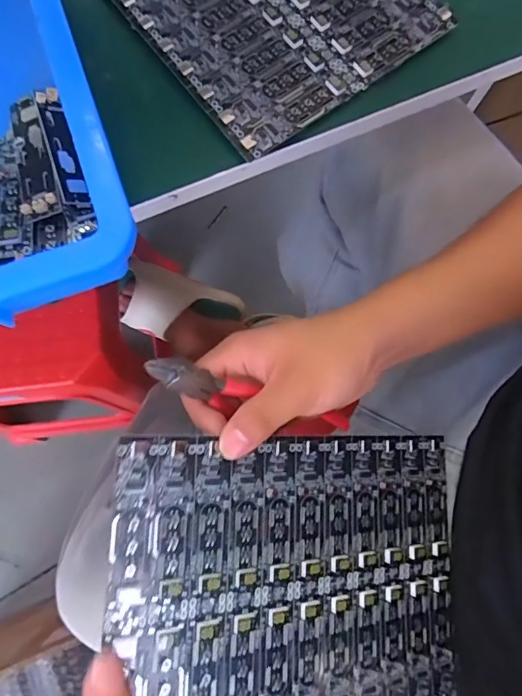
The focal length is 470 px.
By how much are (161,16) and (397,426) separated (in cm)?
37.7

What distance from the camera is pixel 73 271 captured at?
0.220 meters

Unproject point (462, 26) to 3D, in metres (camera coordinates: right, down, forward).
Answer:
(0.144, -0.232, 0.327)

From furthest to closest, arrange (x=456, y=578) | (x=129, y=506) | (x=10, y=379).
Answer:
(x=10, y=379), (x=456, y=578), (x=129, y=506)

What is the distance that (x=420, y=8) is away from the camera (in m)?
0.328

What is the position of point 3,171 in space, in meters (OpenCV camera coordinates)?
(-0.162, -0.112, 0.290)

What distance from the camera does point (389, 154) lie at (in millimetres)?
404

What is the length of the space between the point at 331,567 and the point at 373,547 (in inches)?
1.49

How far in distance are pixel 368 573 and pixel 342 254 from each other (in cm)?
33.5

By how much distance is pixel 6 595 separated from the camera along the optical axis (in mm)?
952

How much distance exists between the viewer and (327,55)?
1.046 feet

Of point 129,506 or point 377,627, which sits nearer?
point 129,506

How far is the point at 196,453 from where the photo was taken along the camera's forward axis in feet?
0.949

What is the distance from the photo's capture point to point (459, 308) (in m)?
0.334

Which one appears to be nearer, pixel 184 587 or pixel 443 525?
pixel 184 587

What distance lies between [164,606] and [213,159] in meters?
0.311

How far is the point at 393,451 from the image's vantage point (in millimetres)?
362

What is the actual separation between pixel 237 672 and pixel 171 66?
38.8cm

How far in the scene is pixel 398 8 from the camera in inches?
12.88

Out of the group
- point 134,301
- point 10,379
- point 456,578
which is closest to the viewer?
point 456,578

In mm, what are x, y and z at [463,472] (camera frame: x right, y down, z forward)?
(155, 94, 375)

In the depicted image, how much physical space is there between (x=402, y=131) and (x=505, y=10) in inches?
4.23

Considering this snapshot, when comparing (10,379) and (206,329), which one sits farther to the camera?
(206,329)
